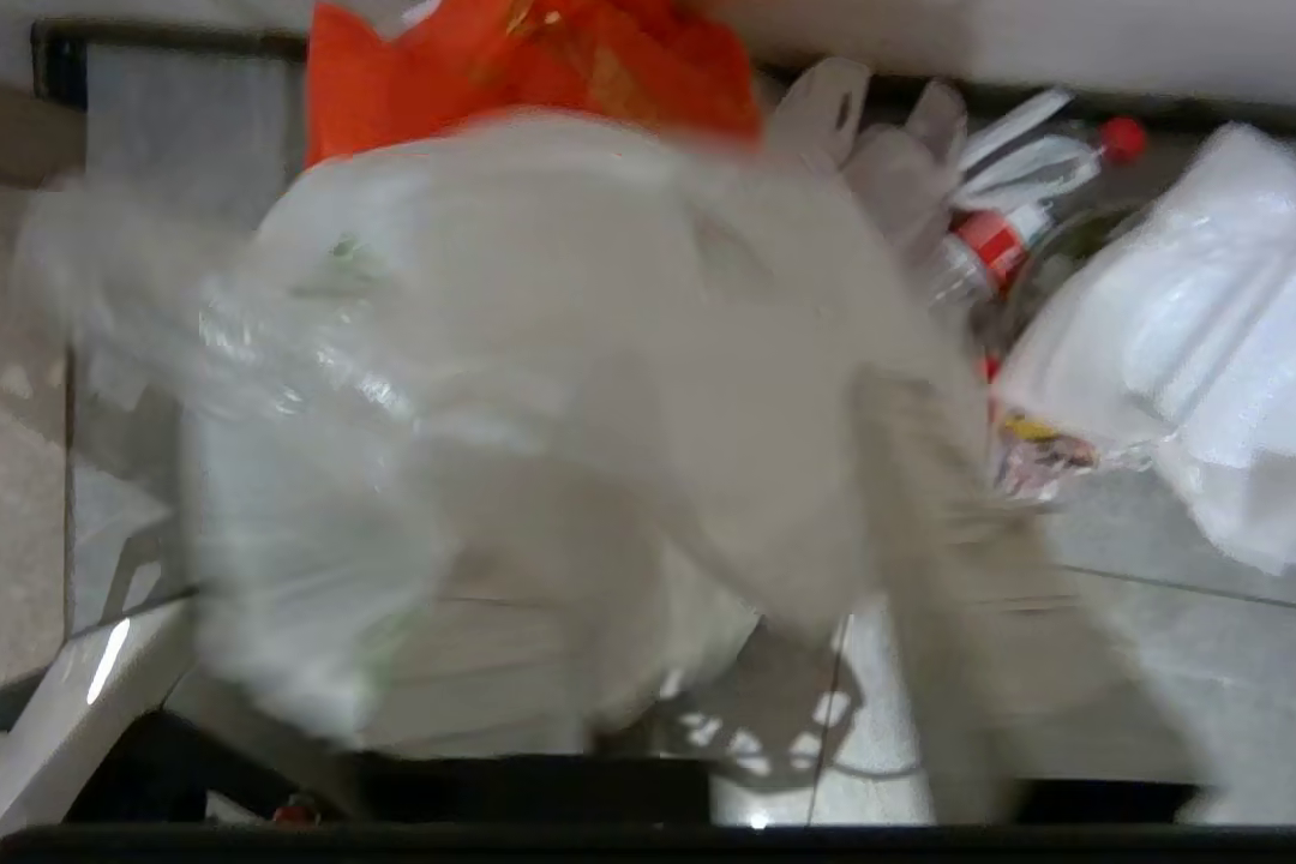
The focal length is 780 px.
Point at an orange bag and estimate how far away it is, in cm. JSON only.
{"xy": [630, 61], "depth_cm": 39.4}
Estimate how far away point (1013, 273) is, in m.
0.583
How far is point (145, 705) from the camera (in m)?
0.546
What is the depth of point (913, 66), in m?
0.567
